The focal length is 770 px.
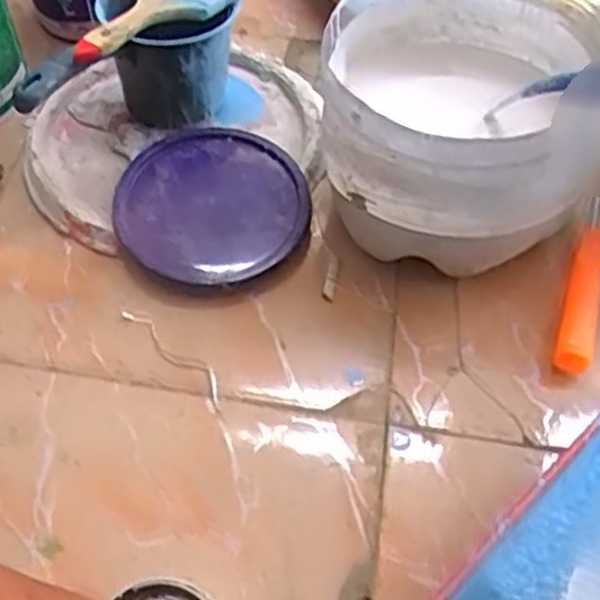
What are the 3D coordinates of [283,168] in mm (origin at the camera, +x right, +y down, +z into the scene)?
(-17, -129, 752)

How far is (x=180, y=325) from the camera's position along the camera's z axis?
680 mm

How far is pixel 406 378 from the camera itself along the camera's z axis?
0.66 meters

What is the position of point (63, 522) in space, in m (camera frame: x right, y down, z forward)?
(-0.180, 0.169, 0.588)

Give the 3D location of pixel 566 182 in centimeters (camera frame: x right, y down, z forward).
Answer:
(20.2, -9.0, 60.6)

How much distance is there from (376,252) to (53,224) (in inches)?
12.42

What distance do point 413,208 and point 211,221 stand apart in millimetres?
198

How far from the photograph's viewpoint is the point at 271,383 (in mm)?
651

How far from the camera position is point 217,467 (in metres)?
0.61

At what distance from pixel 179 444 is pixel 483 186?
0.31 m

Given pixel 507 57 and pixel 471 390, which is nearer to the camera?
pixel 471 390

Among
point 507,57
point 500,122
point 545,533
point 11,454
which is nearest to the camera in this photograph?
point 545,533

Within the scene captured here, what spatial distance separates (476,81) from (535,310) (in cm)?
21.6

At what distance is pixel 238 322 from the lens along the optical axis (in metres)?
0.69

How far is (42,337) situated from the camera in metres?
0.66

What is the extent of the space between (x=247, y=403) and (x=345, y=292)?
145 mm

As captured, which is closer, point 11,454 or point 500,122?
point 11,454

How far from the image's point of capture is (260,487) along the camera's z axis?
60.4 centimetres

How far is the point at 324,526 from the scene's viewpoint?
1.932 ft

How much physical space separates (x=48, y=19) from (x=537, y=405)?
2.344 feet

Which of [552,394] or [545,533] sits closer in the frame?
[545,533]

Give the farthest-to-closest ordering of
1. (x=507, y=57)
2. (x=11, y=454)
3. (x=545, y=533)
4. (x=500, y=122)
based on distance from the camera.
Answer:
(x=507, y=57), (x=500, y=122), (x=11, y=454), (x=545, y=533)

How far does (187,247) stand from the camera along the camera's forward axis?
704mm
